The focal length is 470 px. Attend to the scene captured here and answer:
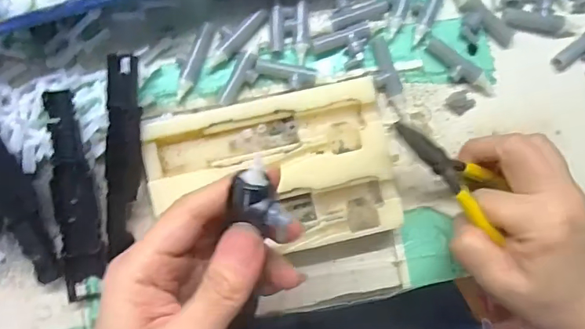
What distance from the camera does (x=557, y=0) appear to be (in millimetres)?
305

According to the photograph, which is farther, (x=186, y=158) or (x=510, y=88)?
(x=510, y=88)

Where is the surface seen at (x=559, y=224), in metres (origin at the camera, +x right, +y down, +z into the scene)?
(0.133, 0.030, 0.237)

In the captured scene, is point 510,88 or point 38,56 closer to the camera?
point 38,56

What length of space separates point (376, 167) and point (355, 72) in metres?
0.06

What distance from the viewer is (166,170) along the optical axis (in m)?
0.27

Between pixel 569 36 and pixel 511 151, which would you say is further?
pixel 569 36

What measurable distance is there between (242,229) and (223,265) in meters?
0.02

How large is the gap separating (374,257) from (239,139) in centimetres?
11.0

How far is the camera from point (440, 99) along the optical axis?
0.977 ft

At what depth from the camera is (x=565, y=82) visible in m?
0.31

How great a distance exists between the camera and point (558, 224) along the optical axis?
0.24 m

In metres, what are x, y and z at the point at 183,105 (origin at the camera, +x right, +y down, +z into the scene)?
(-0.066, -0.036, 0.280)

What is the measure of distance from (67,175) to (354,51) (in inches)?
7.21

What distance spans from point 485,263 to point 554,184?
0.05 metres

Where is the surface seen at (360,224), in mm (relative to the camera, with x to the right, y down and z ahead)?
(39, 35, 271)

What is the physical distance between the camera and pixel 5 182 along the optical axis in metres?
0.25

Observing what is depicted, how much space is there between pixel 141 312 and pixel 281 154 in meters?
0.12

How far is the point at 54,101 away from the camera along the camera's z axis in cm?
25.3

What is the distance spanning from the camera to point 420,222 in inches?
11.45

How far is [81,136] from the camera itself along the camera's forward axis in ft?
0.84
